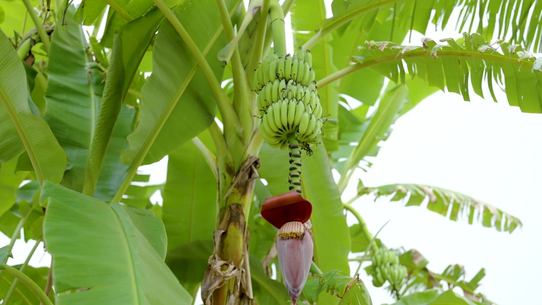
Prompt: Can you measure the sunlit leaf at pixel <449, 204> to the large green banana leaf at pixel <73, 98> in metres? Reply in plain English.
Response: I get 2.12 meters.

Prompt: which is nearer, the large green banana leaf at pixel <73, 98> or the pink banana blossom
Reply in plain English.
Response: The closer one is the pink banana blossom.

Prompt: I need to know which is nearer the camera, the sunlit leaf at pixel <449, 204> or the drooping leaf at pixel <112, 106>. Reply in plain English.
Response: Looks like the drooping leaf.

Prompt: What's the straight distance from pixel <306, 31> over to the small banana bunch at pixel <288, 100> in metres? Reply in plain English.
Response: Just about 1.48 meters.

